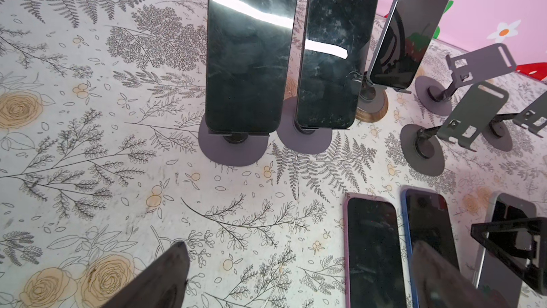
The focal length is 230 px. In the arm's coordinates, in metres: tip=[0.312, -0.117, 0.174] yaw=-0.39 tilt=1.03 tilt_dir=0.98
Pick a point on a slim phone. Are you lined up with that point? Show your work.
Slim phone: at (374, 282)
Spot straight below the gripper: (247, 263)
Offset right in the image ≈ 0.139 m
Offset up in the image ≈ -0.019 m
Image right, in the arm's axes = (cos(yaw), sin(yaw)) = (cos(-0.39), sin(-0.39)) = (0.925, -0.380)
Image up, in the arm's axes = (-sin(yaw), cos(yaw)) = (0.380, 0.925)
Move = offset right × image right + offset up × image up = 0.139 × (0.925, -0.380) + (-0.019) × (0.380, 0.925) = (0.121, -0.070) m
New position = tip + move = (0.312, -0.117) + (0.121, -0.070) = (0.433, -0.187) m
Distance to move = √(0.121² + (-0.070)²) = 0.140 m
Lined up (within 0.02 m)? 0.140 ≥ 0.02, so no
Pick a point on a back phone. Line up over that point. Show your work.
Back phone: at (424, 207)
Spot straight below the gripper: (247, 263)
Offset right in the image ≈ 0.230 m
Offset up in the image ≈ 0.059 m
Image right, in the arm's axes = (cos(yaw), sin(yaw)) = (cos(-0.39), sin(-0.39)) = (0.925, -0.380)
Image up, in the arm's axes = (-sin(yaw), cos(yaw)) = (0.380, 0.925)
Move = offset right × image right + offset up × image up = 0.230 × (0.925, -0.380) + 0.059 × (0.380, 0.925) = (0.235, -0.033) m
New position = tip + move = (0.312, -0.117) + (0.235, -0.033) = (0.547, -0.150) m
Distance to move = √(0.235² + (-0.033)²) = 0.237 m
Lined up to begin with (within 0.02 m)? 0.237 ≥ 0.02, so no
